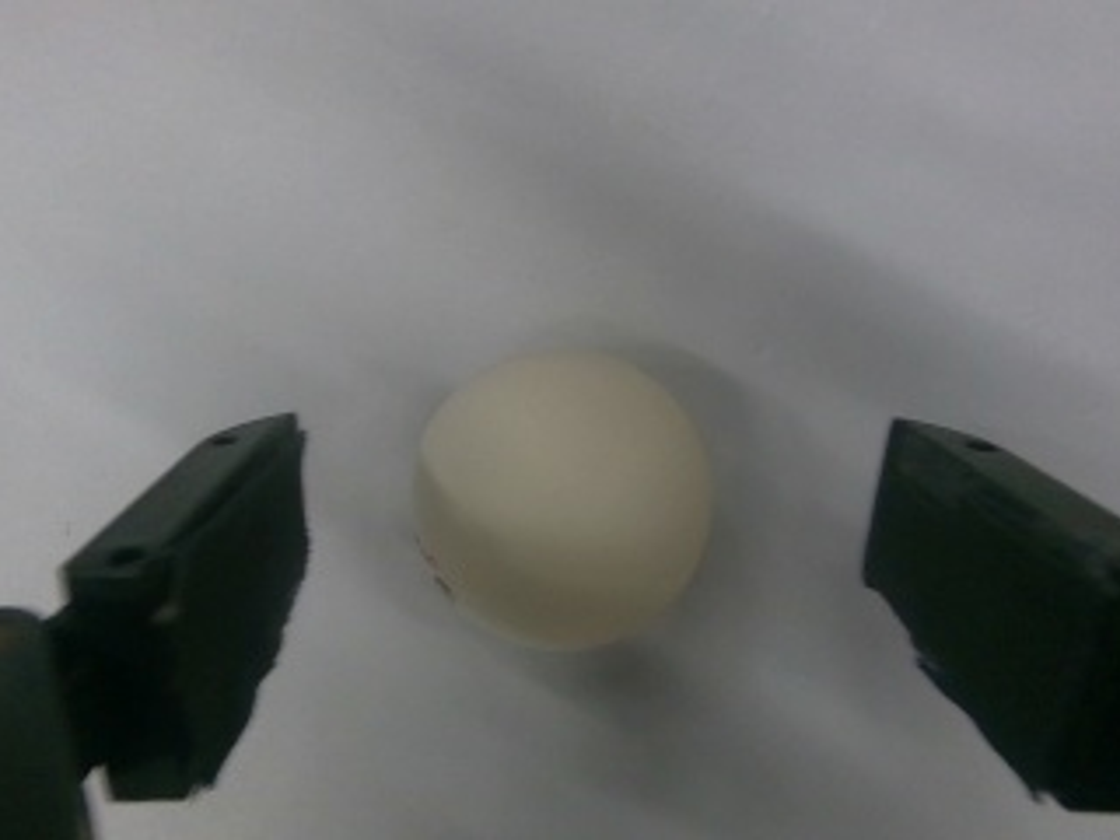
Input: Edge to edge, how wide is the cream-white ball? (in cm) Tell me briefly.
Output: Best guess: 3.8cm.
Input: How far from the camera would you say the cream-white ball is? (in cm) Tell me briefly.
Output: 8.9cm from the camera.
